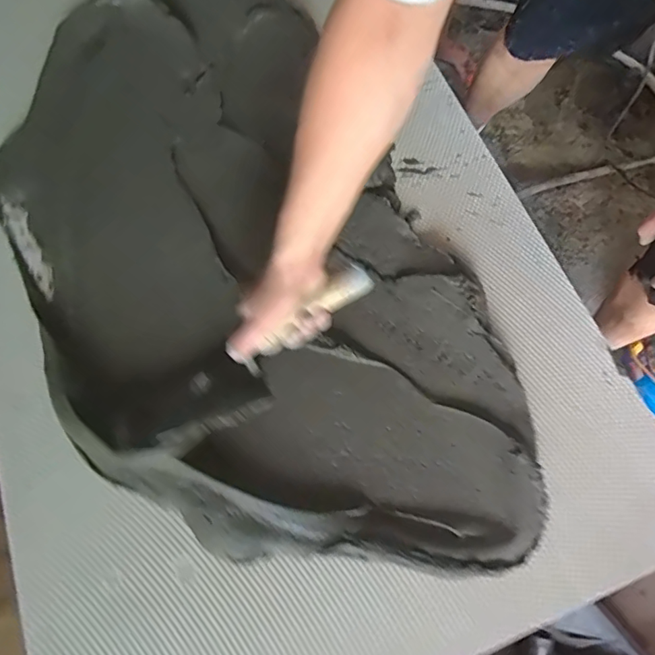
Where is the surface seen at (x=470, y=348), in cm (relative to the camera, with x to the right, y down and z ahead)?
(17.9, 2.6, 62.5)

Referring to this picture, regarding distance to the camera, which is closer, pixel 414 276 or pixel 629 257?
pixel 414 276

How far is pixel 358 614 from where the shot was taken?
52.0cm

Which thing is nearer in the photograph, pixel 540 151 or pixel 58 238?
pixel 58 238

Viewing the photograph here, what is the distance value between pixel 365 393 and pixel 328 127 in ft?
1.05

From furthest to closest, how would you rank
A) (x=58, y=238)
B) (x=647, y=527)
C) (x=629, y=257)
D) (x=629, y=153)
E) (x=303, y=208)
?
(x=629, y=153) → (x=629, y=257) → (x=58, y=238) → (x=647, y=527) → (x=303, y=208)

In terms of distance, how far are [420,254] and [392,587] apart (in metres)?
0.41

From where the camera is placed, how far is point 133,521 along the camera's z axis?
21.72 inches

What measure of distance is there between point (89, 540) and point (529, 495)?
483mm

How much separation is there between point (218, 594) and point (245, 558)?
50 mm

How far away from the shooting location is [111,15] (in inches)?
33.08

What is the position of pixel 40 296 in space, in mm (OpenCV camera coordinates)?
(-389, -42, 675)

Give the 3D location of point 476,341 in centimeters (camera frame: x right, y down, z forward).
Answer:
(18.6, 1.7, 62.6)

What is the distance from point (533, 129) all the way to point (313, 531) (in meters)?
1.14

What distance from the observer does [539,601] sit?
1.776ft

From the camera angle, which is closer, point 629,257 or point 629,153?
point 629,257

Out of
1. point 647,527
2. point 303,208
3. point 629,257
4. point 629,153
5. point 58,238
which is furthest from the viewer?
point 629,153

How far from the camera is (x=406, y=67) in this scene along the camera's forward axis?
1.326 feet

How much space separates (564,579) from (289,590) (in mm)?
303

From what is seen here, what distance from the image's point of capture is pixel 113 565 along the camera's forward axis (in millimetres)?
537

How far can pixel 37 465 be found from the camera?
0.57m

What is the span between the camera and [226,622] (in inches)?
20.92

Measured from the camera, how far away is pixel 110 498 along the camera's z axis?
0.55 meters
